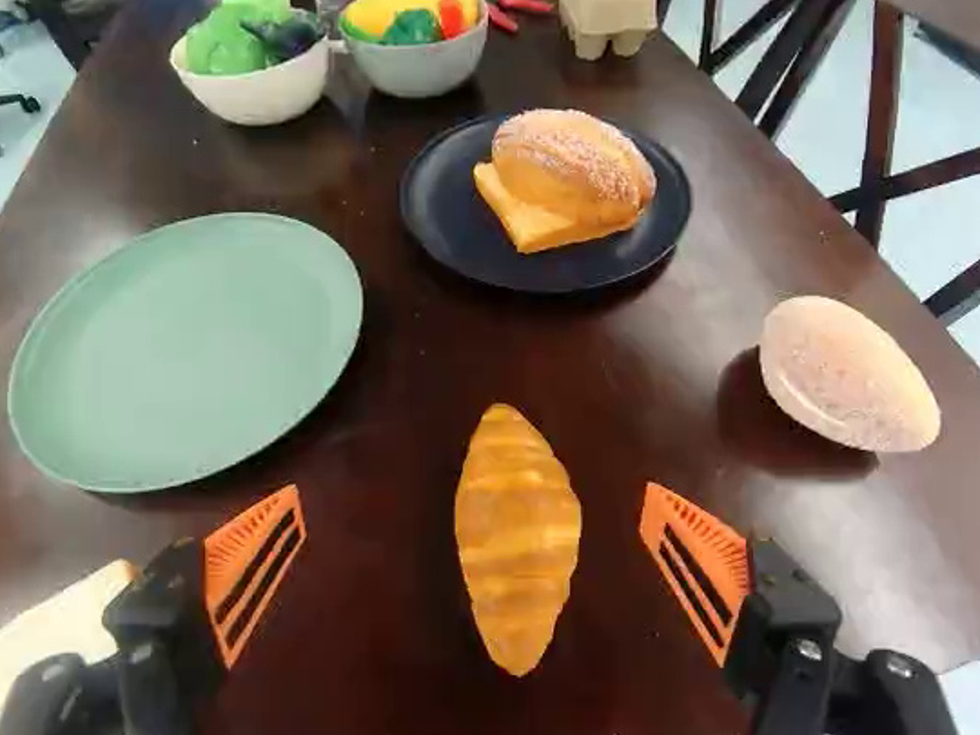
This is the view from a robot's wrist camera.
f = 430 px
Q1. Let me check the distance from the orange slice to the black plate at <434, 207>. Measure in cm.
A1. 9.6cm

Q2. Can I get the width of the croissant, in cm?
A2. 6.2cm

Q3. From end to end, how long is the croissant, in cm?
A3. 13.6cm

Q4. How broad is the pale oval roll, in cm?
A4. 6.8cm

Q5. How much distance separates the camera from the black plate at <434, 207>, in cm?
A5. 38.3cm

